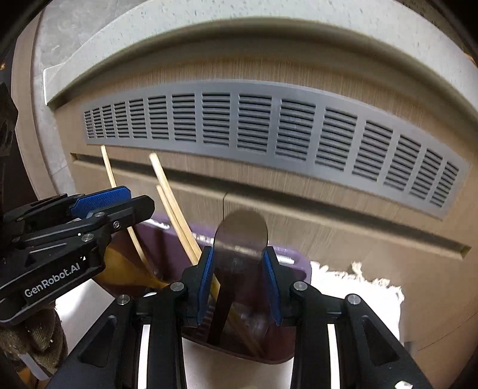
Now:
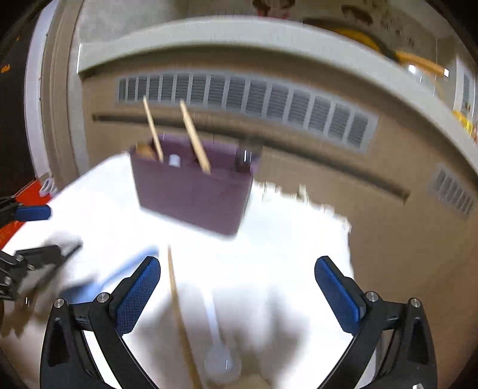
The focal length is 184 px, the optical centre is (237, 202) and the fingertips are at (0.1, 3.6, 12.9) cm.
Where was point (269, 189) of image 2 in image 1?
[312, 266]
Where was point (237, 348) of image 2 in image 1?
out of view
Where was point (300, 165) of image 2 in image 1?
[360, 238]
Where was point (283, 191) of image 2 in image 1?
[329, 269]
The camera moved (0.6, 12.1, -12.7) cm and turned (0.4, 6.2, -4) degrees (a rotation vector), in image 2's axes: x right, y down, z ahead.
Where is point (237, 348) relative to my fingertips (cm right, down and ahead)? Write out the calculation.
In image 1: out of view, so can't triangulate
Depth ≈ 14.6 cm
Right of the camera ≈ -0.1 cm
Down from the camera ≈ 14.9 cm
Offset = (right, down, depth) − fingertips = (-0.1, 14.9, 14.6) − (0.1, 3.6, 12.9) = (-0.2, 11.3, 1.7) cm
Between the fingers? no
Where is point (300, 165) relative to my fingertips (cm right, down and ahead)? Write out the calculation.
In image 1: (360, 238)
Lens distortion: too large to triangulate
Depth ≈ 32.4 cm
Right of the camera ≈ 11.5 cm
Down from the camera ≈ -6.8 cm
Offset = (right, down, depth) − fingertips = (11.5, -6.8, 32.4) − (0.1, 3.6, 12.9) = (11.4, -10.4, 19.5) cm
Between the fingers? no
